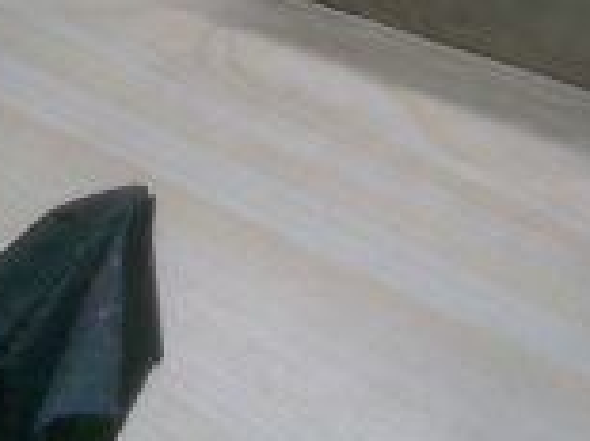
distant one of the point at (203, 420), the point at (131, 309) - The point at (203, 420).
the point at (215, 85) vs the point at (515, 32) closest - The point at (515, 32).
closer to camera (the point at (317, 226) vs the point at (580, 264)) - The point at (580, 264).
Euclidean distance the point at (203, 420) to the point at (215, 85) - 135 mm.
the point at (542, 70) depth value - 259 mm.
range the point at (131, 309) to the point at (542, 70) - 201 mm.
